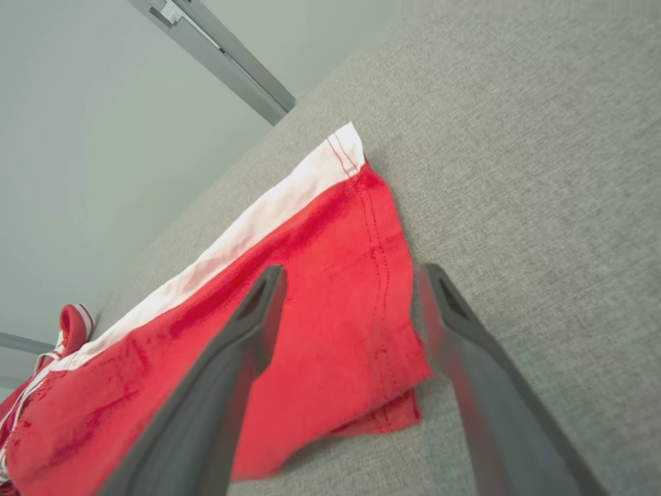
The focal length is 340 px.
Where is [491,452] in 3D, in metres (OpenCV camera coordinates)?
(0.029, 0.037, 0.060)

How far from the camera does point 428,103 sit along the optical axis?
186mm

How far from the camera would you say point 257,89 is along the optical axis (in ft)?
1.965

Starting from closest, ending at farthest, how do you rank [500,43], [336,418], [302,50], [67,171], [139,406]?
[336,418] < [500,43] < [139,406] < [302,50] < [67,171]

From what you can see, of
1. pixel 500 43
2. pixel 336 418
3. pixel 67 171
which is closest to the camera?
pixel 336 418

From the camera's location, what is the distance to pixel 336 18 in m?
0.547

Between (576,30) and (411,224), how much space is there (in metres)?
0.112

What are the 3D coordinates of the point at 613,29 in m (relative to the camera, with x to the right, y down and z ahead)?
(0.117, -0.090, 0.132)

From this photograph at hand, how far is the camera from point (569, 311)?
0.104m

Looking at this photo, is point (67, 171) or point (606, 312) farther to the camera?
point (67, 171)

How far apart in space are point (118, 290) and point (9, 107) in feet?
1.311

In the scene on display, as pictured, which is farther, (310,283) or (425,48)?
(425,48)

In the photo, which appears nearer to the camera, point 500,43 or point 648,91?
point 648,91

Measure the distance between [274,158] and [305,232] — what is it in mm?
134

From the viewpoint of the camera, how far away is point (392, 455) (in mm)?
122

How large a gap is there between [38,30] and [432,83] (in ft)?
1.980

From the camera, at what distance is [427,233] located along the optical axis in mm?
151

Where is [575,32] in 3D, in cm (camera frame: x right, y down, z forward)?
(10.9, -9.6, 14.3)

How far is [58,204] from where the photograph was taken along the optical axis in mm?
678

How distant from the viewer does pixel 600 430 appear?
89 mm

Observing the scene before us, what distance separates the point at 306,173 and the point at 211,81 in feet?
1.600

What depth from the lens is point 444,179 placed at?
0.513 feet

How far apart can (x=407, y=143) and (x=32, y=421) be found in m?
0.300
